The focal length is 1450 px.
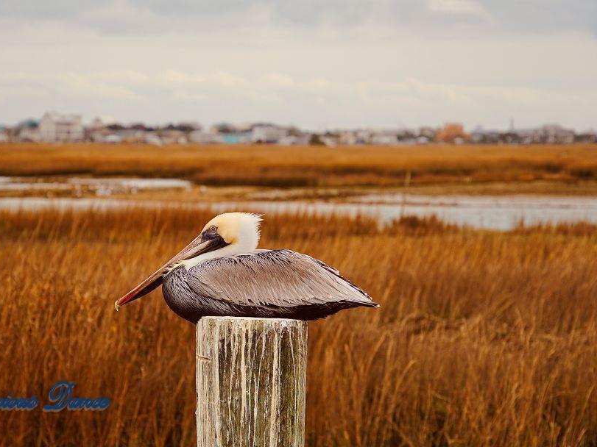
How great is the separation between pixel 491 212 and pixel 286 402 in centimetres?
5300

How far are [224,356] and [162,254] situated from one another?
15.0 metres

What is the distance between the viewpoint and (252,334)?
4010 millimetres

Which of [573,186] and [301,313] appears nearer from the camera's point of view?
[301,313]

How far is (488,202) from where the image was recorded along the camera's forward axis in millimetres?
66849

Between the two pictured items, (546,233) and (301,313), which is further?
(546,233)

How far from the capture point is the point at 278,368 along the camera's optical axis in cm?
407

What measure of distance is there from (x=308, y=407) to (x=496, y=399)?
118 centimetres

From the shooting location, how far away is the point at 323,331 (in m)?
11.1

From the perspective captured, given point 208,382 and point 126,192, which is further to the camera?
point 126,192

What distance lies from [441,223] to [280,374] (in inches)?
1316

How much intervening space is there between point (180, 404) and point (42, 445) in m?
0.92

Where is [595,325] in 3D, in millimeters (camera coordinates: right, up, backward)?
(2771, -950, -13600)

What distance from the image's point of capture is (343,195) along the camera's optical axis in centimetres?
6832

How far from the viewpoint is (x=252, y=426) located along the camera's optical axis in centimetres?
416

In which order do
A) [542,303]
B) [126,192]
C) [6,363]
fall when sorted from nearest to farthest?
[6,363] < [542,303] < [126,192]

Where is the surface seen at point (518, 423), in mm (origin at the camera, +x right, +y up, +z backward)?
(1355, -1235, -8972)

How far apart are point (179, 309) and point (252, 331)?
216 millimetres

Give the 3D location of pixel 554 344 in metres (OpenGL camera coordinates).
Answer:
(2.10, -0.99, -11.97)

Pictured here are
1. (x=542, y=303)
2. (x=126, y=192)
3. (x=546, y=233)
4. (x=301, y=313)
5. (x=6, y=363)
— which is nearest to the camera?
(x=301, y=313)

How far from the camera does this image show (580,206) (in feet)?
202

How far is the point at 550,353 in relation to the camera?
1079cm

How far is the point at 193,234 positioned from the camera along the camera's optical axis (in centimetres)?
3195
